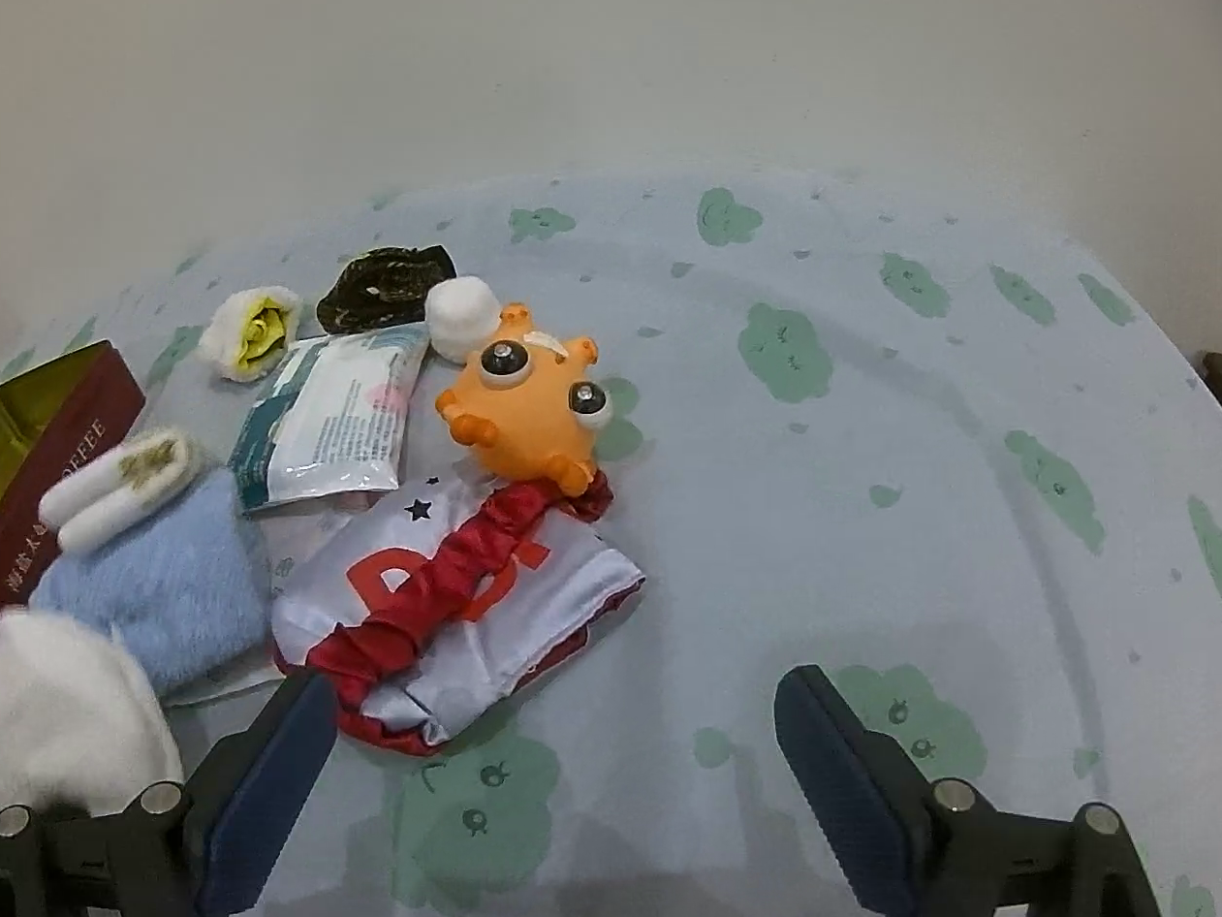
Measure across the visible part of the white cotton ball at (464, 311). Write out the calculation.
Real size ~ 3.7 cm
Endpoints: (430, 341), (491, 290)
Apparent size = sqrt((491 - 430)**2 + (341 - 290)**2) = 80 px
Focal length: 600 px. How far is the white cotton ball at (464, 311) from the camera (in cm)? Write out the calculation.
Distance from the camera = focal length * real size / apparent size = 600 * 3.7 / 80 = 27.8 cm
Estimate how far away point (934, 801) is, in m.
0.063
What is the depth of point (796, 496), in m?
0.210
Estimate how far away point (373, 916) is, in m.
0.133
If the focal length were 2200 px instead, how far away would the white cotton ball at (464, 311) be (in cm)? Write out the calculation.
Distance from the camera = focal length * real size / apparent size = 2200 * 3.7 / 80 = 101.8 cm
